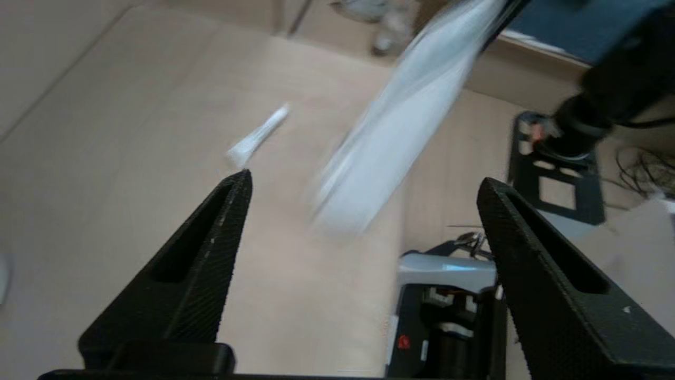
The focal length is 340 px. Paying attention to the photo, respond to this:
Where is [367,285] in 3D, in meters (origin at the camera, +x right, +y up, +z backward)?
(0.024, -0.073, -0.281)

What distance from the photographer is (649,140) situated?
5.094 feet

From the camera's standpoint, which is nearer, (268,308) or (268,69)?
(268,308)

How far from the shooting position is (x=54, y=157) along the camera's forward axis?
289 mm

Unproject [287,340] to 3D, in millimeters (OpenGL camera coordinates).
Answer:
(-37, -104, -249)

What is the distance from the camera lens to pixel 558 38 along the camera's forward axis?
1.182 meters

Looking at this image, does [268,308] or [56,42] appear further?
[56,42]

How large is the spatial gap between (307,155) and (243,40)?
6.83 inches

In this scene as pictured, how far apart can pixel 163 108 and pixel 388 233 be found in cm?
24.8

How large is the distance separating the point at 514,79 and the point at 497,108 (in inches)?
5.26

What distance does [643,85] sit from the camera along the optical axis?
0.433m

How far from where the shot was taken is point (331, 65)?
39.7 centimetres

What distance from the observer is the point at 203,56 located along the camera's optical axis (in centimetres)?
37.4

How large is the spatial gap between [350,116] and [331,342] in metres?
0.222

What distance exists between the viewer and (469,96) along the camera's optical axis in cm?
151.5

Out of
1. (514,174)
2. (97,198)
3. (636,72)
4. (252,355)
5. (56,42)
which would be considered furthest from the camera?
(514,174)

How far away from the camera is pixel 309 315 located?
10.26 inches

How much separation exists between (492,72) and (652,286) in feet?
4.531

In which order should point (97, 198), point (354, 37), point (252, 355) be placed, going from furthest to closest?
point (354, 37) > point (97, 198) > point (252, 355)

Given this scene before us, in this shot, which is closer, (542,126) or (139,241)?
(139,241)

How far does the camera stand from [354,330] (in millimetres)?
263

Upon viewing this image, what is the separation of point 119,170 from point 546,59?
151.9cm

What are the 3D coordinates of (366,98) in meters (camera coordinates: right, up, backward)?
(0.031, 0.110, -0.384)
